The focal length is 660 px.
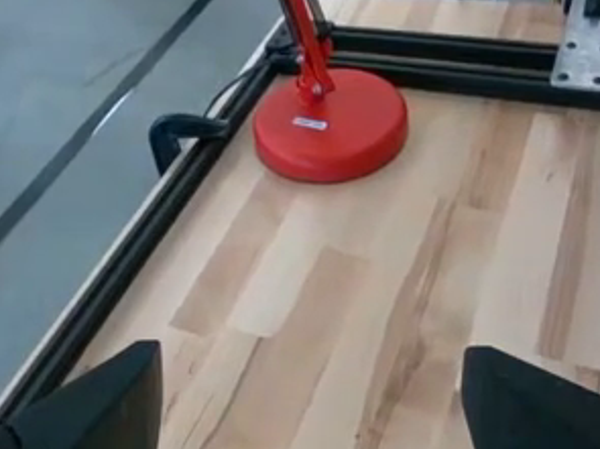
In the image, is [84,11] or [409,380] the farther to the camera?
[84,11]

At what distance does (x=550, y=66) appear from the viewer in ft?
2.193

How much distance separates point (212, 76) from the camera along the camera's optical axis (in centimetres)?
227.5

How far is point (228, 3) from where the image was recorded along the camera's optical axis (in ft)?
8.574

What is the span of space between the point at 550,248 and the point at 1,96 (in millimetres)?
2314

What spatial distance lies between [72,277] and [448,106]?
4.308ft

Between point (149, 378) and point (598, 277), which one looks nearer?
point (149, 378)

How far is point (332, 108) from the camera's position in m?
0.634

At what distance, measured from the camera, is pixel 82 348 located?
500 mm

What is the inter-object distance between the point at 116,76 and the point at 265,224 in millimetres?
1969

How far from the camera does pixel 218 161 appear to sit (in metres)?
0.641

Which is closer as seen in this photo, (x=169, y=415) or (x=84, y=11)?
(x=169, y=415)

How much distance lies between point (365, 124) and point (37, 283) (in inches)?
53.32

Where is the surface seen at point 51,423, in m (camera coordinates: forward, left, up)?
(0.072, 0.028, -0.023)

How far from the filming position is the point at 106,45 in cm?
252.4

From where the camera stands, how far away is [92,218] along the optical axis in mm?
1852

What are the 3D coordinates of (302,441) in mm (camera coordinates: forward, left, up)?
(432, -1, -145)

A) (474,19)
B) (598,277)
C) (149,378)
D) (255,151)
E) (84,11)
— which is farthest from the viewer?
(84,11)

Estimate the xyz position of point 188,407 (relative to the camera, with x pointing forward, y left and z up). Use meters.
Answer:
(0.459, 0.080, -0.130)

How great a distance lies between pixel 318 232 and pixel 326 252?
0.024 metres

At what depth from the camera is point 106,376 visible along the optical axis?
8.8cm

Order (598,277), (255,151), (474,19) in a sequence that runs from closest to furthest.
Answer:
1. (598,277)
2. (255,151)
3. (474,19)

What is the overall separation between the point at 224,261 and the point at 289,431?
0.167 metres
